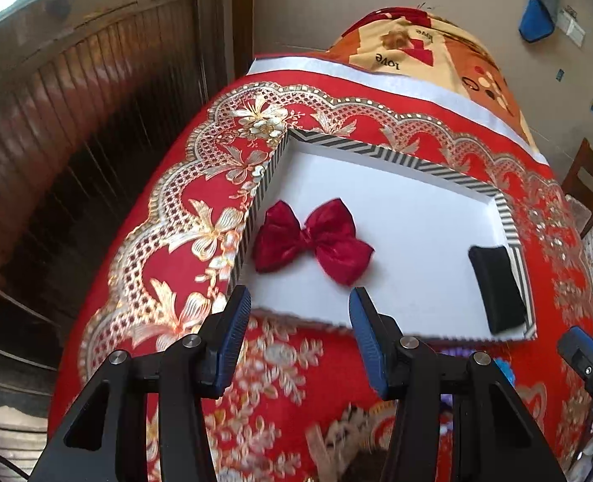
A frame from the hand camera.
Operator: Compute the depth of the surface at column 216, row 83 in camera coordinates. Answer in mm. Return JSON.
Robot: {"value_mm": 592}
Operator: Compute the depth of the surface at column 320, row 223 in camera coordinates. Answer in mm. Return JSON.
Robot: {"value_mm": 237}
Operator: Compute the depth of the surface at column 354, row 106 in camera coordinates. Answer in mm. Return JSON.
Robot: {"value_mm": 369}
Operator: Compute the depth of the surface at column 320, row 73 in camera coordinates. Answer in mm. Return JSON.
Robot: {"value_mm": 381}
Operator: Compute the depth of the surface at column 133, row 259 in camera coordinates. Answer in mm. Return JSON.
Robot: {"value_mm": 233}
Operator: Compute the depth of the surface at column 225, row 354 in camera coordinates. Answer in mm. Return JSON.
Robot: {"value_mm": 79}
